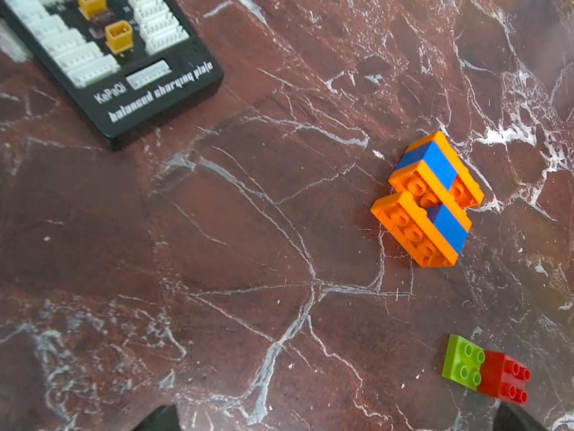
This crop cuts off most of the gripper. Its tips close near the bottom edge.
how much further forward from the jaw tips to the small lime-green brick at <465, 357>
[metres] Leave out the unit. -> 0.13
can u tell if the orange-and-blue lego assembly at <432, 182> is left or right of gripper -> right
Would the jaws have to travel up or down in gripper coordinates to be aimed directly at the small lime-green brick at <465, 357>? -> down
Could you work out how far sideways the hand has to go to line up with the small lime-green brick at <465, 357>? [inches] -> right 4
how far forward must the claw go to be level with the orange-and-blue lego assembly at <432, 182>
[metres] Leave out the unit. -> 0.16
